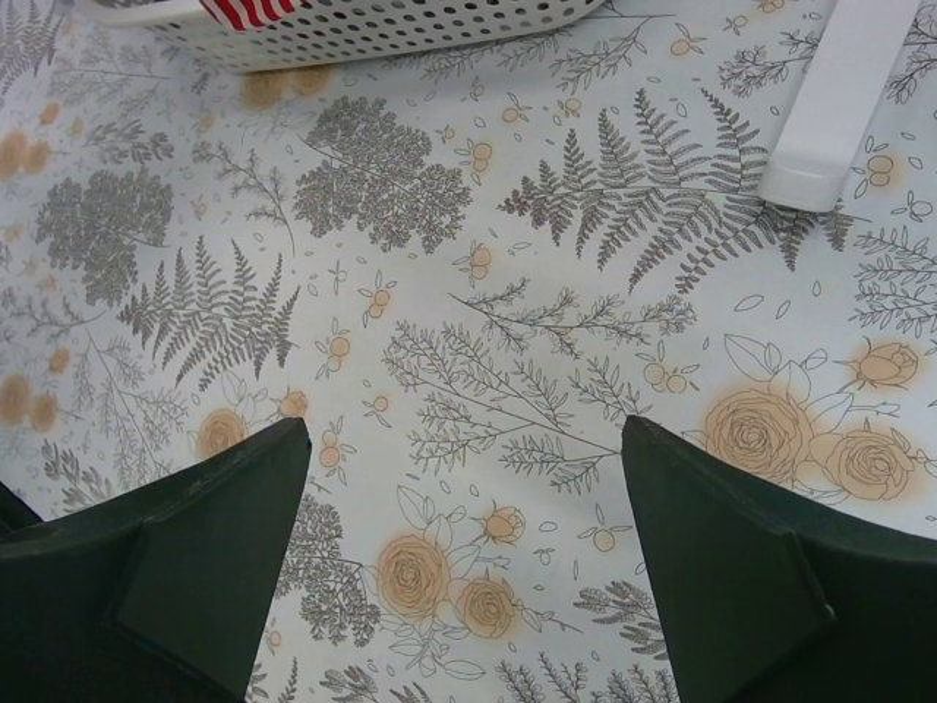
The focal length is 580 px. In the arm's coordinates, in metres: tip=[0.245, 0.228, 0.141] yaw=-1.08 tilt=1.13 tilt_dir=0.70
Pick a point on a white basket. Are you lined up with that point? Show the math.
White basket: pixel (327, 30)
Going straight down, the gripper lands at: (575, 454)
Error right in the picture ≈ -0.113 m
Error up in the picture ≈ 0.223 m
Picture right, in the arm's axes = (cos(yaw), sin(yaw)) = (cos(-1.08), sin(-1.08)) = (0.471, -0.882)
Picture up, in the arm's axes = (-sin(yaw), cos(yaw)) = (0.882, 0.471)
Move = error right × picture right + error up × picture up = -0.113 × (0.471, -0.882) + 0.223 × (0.882, 0.471) = (0.143, 0.205) m
Goal = tip + move = (0.245, 0.228) + (0.143, 0.205) = (0.388, 0.433) m
Distance to move = √(0.143² + 0.205²) = 0.250 m
Lined up (within 0.02 m)? 0.250 ≥ 0.02, so no
